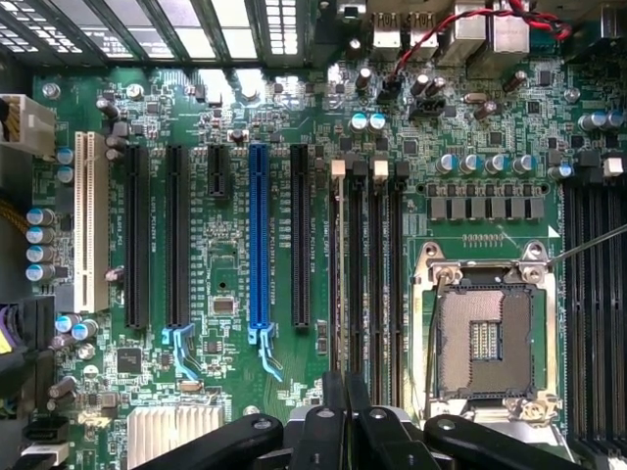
Prompt: What's the z-distance of the surface at [187, 306] from the camera? Measure in meters. Tell me briefly.
Response: 0.193m or so.

Prompt: Give the depth of the surface at [388, 91] relative to the camera. Measure in meters. Tell me briefly.
Response: Depth: 0.190m.

Prompt: The surface at [617, 258] is how far from the camera? Measure in meters. Tell me briefly.
Response: Somewhere near 0.202m.

Prompt: How much is the distance from the surface at [388, 91] to the surface at [560, 344]? Measure in meters. Tell me briefly.
Response: The distance is about 0.160m.

Prompt: Guess how far the surface at [580, 450] is from the lens. Measure in meters. Tell me briefly.
Response: Estimated at 0.195m.

